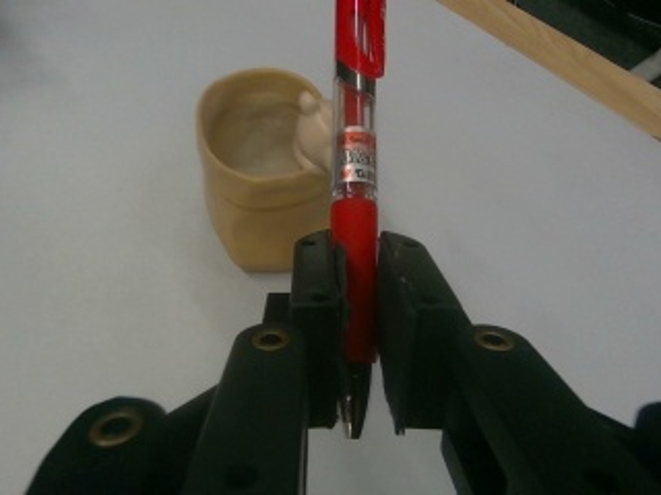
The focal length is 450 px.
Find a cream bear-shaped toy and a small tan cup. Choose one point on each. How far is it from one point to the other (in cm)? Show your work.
Cream bear-shaped toy: pixel (312, 139), depth ≈ 18.7 cm
Small tan cup: pixel (267, 192), depth ≈ 20.1 cm
Offset across the image ≈ 2.9 cm
Depth offset = 20.1 - 18.7 = 1.4 cm
Distance = √(offset across the image² + depth offset²) = √(2.9² + 1.4²) = 3.2 cm
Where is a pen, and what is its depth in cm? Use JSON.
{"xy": [352, 211], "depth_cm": 10.5}
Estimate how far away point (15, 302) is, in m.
0.239
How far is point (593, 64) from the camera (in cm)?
42.1
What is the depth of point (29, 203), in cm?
27.2
